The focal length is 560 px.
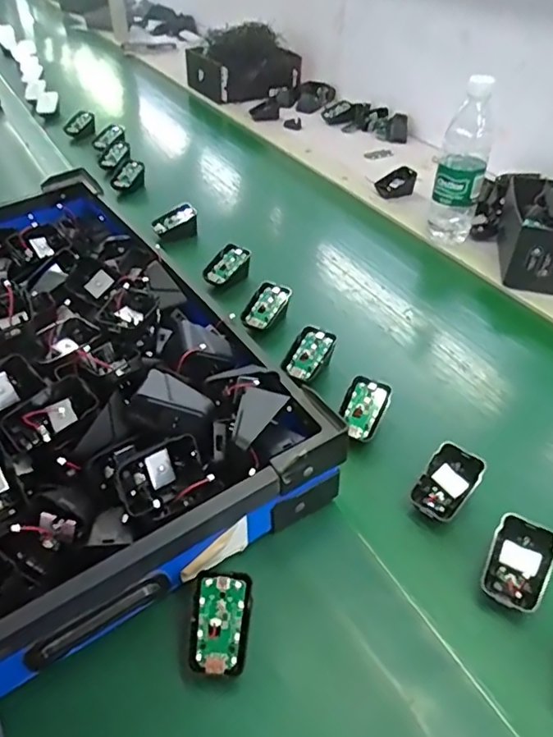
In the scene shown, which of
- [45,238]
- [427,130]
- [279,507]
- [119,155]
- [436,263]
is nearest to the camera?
[279,507]

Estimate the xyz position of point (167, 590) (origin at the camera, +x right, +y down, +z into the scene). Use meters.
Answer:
(-0.085, 0.173, 0.435)

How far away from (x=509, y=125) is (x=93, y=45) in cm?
216.9

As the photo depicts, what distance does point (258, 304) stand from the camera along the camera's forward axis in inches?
27.51

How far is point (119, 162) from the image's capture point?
3.414 feet

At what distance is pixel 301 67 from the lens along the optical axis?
1.44 meters

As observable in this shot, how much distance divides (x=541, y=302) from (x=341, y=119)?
2.489 ft

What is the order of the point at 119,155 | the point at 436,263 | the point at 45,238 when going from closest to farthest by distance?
the point at 45,238
the point at 436,263
the point at 119,155

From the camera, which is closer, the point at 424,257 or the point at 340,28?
the point at 424,257

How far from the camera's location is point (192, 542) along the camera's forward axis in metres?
0.41

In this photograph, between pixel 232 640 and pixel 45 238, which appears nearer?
pixel 232 640

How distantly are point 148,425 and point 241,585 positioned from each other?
14.9cm

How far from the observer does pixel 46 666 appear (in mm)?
406

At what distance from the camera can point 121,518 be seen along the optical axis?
16.41 inches

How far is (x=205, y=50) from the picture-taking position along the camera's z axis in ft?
4.73

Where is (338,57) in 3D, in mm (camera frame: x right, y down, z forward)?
(156, -780, 1397)

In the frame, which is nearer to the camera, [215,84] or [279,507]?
[279,507]

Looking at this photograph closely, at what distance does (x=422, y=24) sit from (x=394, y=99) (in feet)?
0.51

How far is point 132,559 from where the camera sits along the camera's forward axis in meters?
0.39

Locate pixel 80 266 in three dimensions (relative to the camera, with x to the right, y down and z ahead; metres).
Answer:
(-0.209, -0.109, 0.594)

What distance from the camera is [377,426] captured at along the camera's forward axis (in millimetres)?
573

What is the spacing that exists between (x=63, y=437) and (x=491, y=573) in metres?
0.36

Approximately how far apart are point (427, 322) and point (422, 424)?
0.618ft
